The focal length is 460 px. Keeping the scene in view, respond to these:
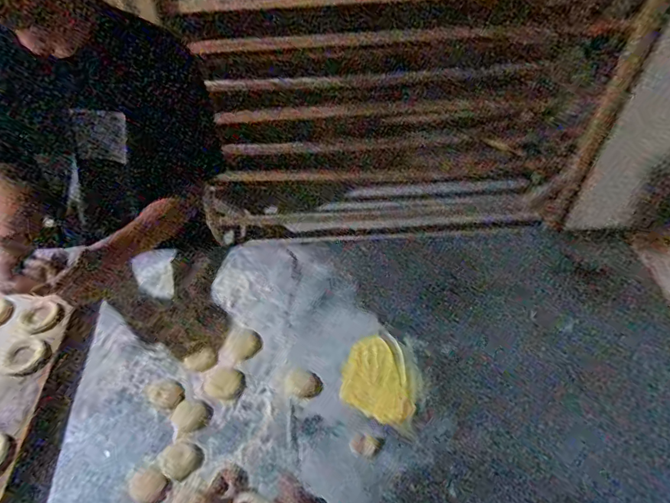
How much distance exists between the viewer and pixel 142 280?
2.807 ft

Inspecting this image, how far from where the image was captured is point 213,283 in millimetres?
845

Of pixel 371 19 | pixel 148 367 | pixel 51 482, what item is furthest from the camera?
pixel 371 19

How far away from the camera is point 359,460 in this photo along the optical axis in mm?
632

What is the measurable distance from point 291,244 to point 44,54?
0.521 metres

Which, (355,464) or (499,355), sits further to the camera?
(499,355)

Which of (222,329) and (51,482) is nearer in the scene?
(51,482)

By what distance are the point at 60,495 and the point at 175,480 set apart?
16.0 cm

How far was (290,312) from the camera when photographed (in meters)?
0.806

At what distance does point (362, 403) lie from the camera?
2.255ft

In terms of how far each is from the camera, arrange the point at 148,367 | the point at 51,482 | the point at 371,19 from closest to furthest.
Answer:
the point at 51,482 → the point at 148,367 → the point at 371,19

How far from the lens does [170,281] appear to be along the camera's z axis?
0.852m

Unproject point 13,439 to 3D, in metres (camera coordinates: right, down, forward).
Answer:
(-0.458, 0.268, 0.635)

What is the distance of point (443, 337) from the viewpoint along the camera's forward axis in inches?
30.03

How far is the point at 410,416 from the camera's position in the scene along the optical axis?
669 mm

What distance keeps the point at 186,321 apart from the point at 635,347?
715 mm

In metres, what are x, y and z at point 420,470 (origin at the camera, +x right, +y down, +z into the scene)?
(0.113, 0.291, 0.622)

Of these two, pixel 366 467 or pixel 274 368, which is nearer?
pixel 366 467

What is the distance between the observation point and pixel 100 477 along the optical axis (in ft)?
2.081

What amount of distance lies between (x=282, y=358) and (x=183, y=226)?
34.8cm

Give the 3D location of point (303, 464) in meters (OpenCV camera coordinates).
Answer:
(-0.044, 0.295, 0.639)

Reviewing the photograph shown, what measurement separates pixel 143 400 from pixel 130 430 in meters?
0.047

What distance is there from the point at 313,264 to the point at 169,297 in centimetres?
27.4
